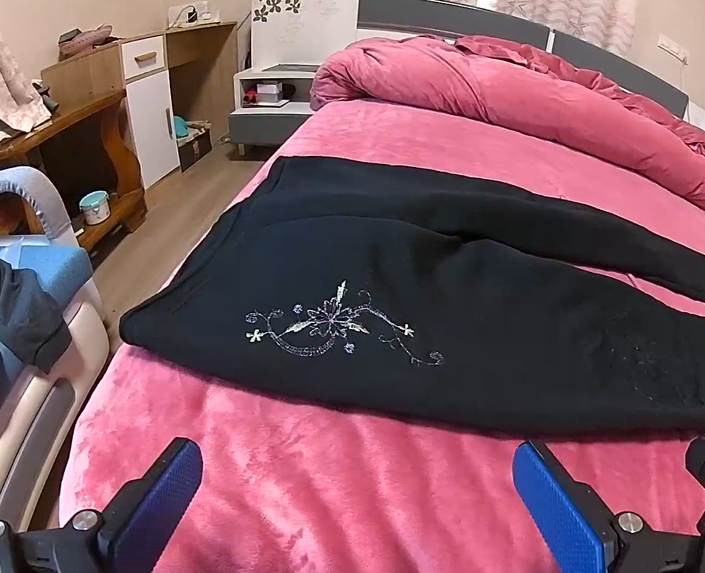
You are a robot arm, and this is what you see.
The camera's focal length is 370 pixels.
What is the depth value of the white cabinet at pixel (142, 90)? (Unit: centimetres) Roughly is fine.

110 centimetres

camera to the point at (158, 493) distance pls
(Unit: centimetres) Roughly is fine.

8 centimetres

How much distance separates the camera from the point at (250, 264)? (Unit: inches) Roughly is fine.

13 inches

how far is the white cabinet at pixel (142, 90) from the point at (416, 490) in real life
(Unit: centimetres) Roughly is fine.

151 centimetres

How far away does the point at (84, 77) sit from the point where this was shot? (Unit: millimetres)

961 millimetres

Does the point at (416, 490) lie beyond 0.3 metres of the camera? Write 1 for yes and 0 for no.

0

